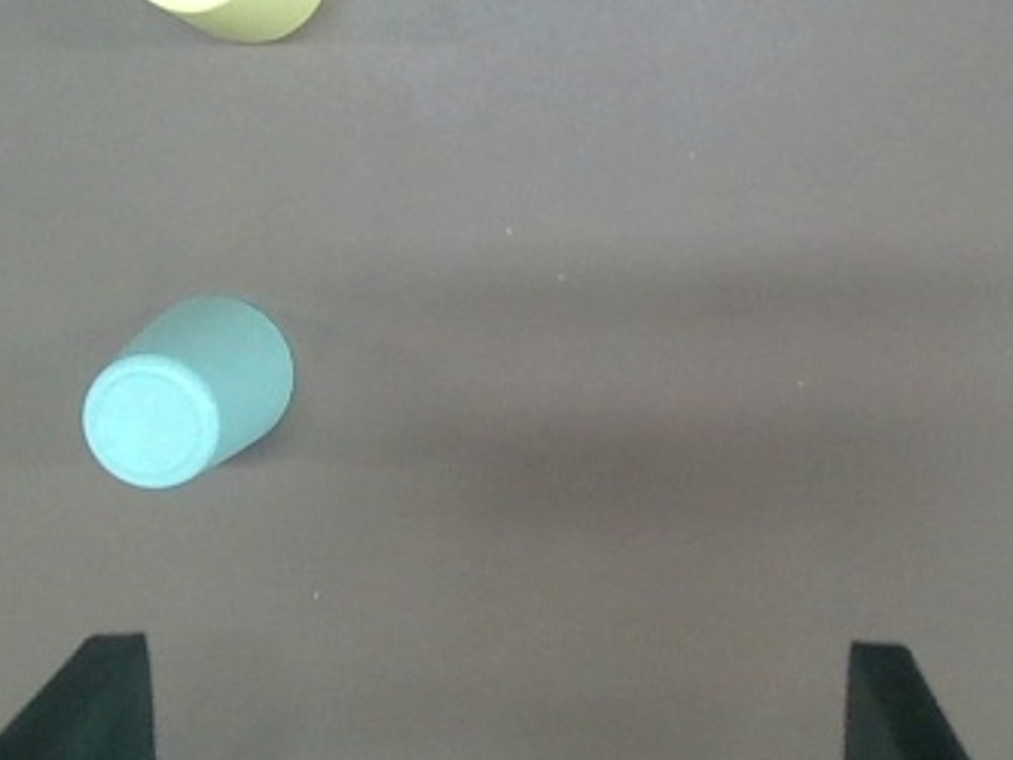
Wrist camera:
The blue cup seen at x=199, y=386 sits 47.7 cm from the camera.
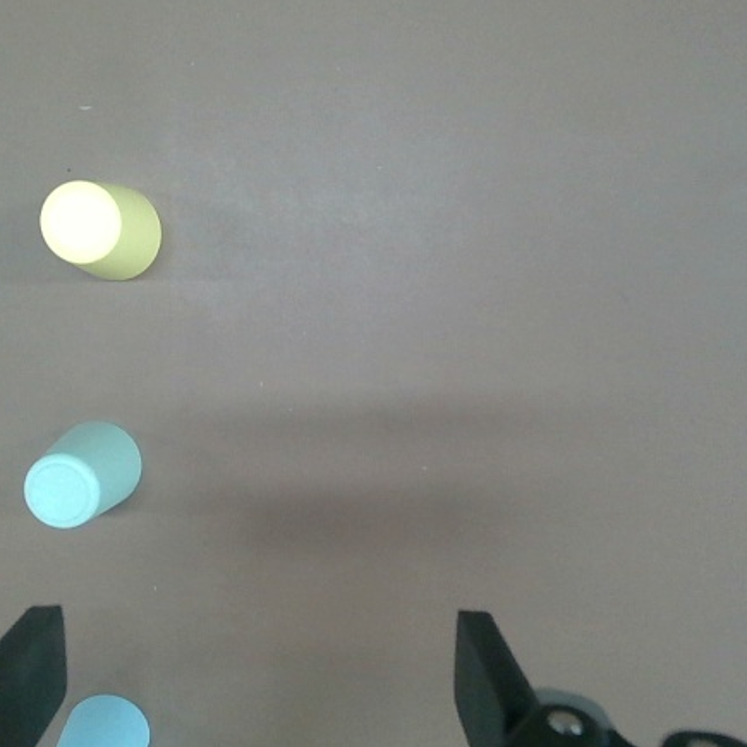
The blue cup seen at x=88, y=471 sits 48.2 cm from the camera.
